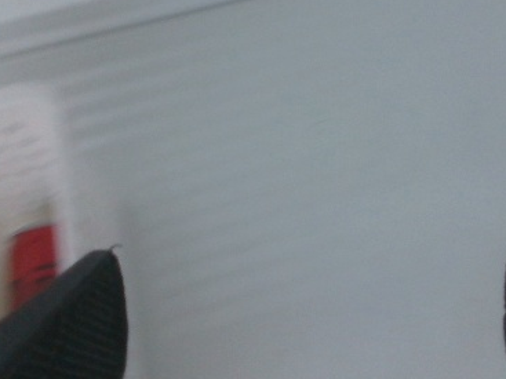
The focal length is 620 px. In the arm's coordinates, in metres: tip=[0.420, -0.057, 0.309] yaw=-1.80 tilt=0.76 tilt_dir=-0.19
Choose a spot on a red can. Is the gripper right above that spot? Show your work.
Red can: at (33, 265)
Going straight down, the gripper lands at: (332, 353)
Gap right in the image ≈ -0.180 m
Gap up in the image ≈ 0.058 m
Image right, in the arm's axes = (cos(yaw), sin(yaw)) = (cos(-1.80), sin(-1.80)) = (-0.227, -0.974)
Image up, in the arm's axes = (-sin(yaw), cos(yaw)) = (0.974, -0.227)
Move = gap right · image right + gap up · image up = -0.180 · (-0.227, -0.974) + 0.058 · (0.974, -0.227) = (0.097, 0.162) m
New position = tip + move = (0.420, -0.057) + (0.097, 0.162) = (0.517, 0.105) m
Length of the move = √(0.097² + 0.162²) = 0.189 m
Lined up (within 0.02 m)? 0.189 ≥ 0.02, so no
